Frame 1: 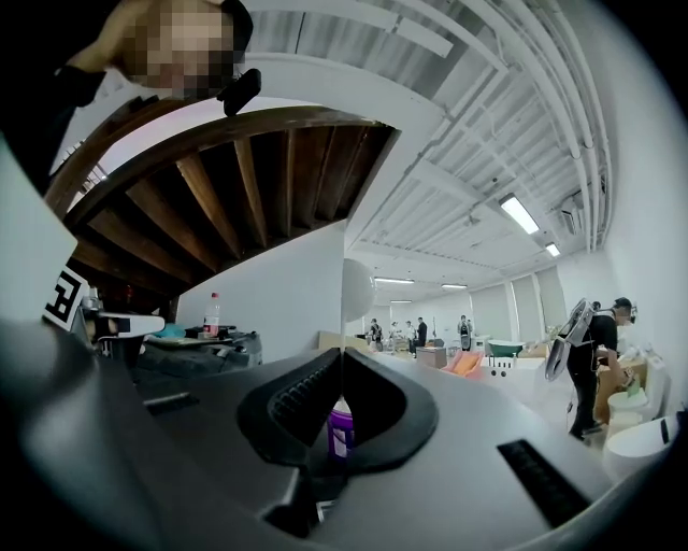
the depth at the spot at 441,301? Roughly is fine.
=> 507cm
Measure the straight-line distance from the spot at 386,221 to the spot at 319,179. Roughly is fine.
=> 133cm
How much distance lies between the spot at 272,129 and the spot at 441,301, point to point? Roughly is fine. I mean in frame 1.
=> 602cm
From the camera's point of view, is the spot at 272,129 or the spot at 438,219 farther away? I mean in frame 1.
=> the spot at 438,219
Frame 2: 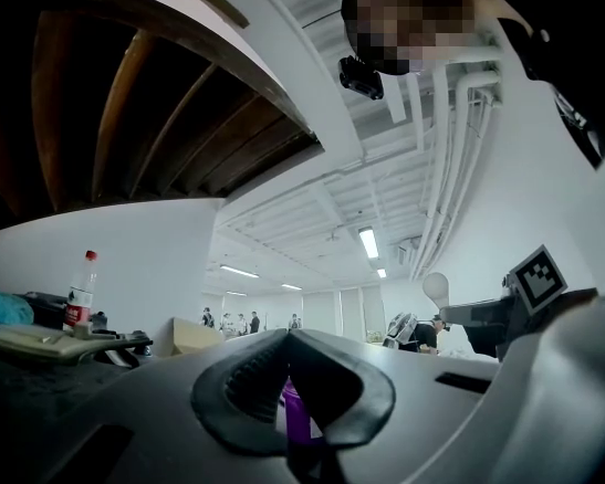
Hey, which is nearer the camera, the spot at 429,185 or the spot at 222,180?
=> the spot at 222,180
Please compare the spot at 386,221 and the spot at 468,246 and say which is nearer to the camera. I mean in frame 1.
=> the spot at 386,221
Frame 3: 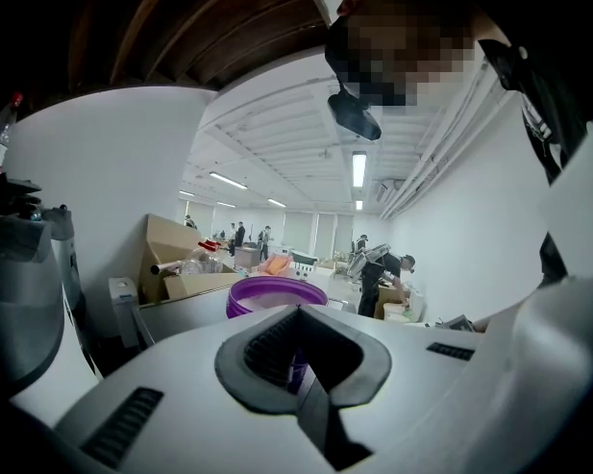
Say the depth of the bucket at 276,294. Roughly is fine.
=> 29cm
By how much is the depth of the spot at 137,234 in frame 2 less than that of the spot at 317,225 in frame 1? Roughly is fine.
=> 88cm
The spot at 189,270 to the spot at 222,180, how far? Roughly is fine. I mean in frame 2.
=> 90cm
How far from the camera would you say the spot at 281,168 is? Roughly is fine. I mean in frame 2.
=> 142cm
